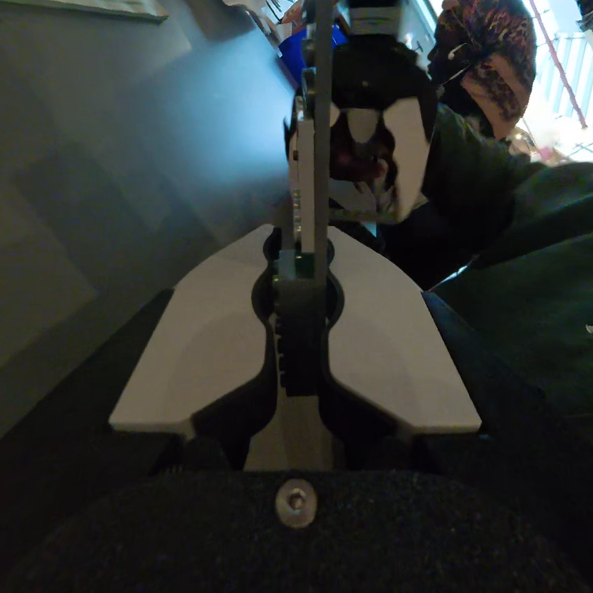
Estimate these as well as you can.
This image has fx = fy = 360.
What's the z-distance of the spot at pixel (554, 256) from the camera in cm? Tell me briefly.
The camera is separated from the spot at pixel (554, 256) by 28.6 centimetres.
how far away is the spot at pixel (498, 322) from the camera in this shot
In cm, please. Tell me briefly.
Looking through the camera, the spot at pixel (498, 322) is about 27.6 centimetres away.
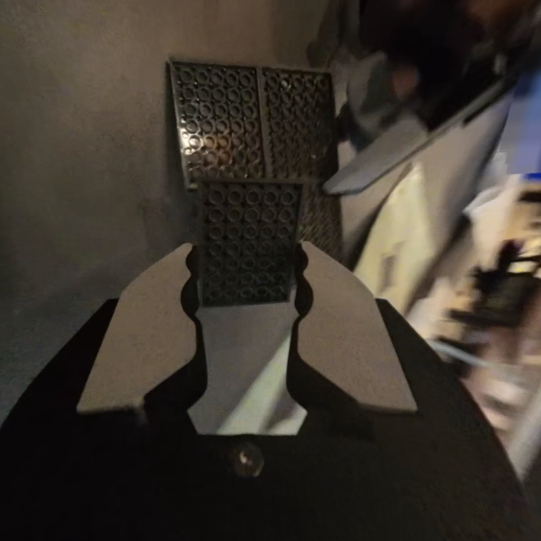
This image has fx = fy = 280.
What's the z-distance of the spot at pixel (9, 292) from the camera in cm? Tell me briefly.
The camera is separated from the spot at pixel (9, 292) by 12.4 centimetres.
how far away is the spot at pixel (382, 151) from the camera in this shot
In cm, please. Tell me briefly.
Looking through the camera, the spot at pixel (382, 151) is about 15.3 centimetres away.
